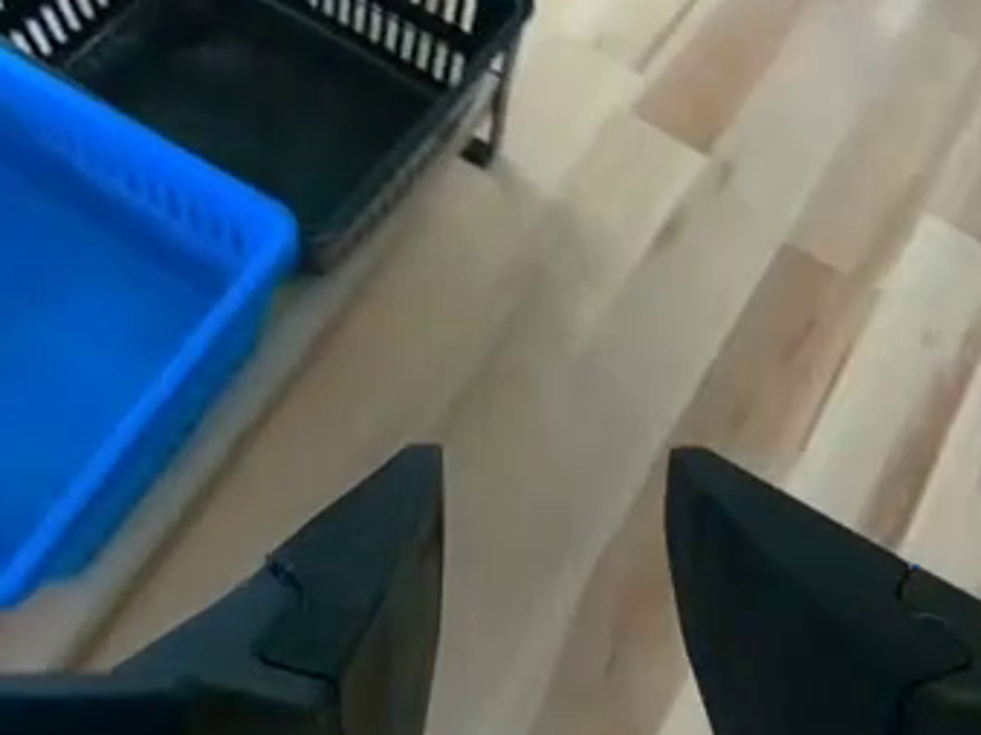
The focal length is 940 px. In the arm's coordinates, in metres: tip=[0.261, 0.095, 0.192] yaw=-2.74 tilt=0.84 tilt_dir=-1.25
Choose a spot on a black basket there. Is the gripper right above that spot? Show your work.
Black basket there: pixel (250, 47)
Going straight down, the gripper lands at: (466, 702)
Error right in the image ≈ -0.087 m
Error up in the image ≈ 0.226 m
Image right, in the arm's axes = (cos(yaw), sin(yaw)) = (cos(-2.74), sin(-2.74)) = (-0.920, -0.391)
Image up, in the arm's axes = (-sin(yaw), cos(yaw)) = (0.391, -0.920)
Move = error right × image right + error up × image up = -0.087 × (-0.920, -0.391) + 0.226 × (0.391, -0.920) = (0.168, -0.174) m
New position = tip + move = (0.261, 0.095) + (0.168, -0.174) = (0.429, -0.079) m
Distance to move = √(0.168² + (-0.174)²) = 0.242 m
Lined up (within 0.02 m)? 0.242 ≥ 0.02, so no
